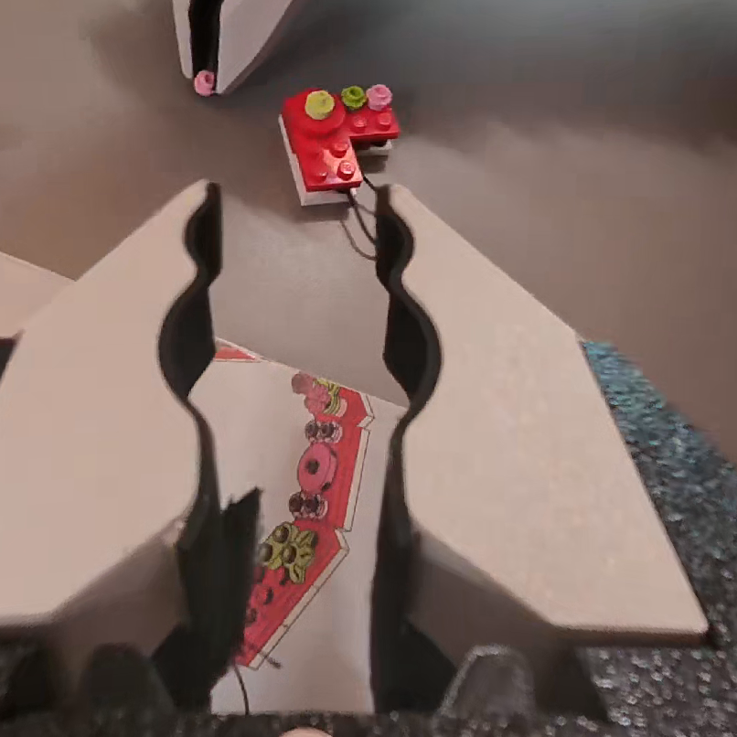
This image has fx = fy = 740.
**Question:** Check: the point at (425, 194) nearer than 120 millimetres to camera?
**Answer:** No

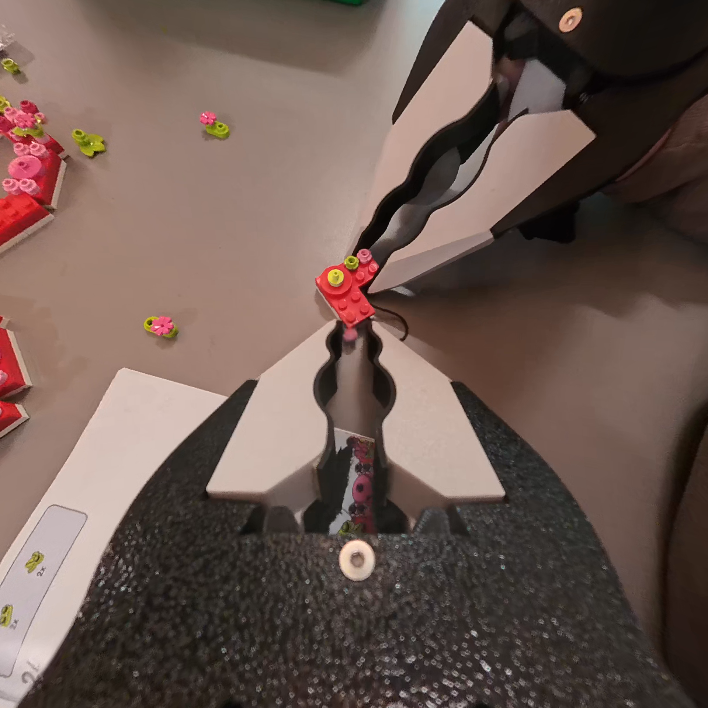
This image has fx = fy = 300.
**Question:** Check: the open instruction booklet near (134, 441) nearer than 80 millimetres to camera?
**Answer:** No

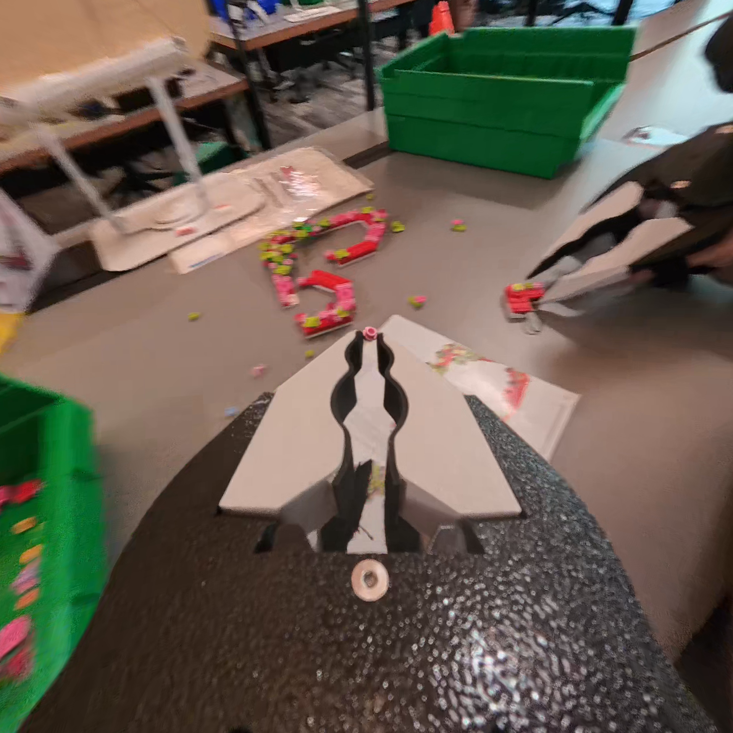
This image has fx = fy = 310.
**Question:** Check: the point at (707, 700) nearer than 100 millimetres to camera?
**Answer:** No

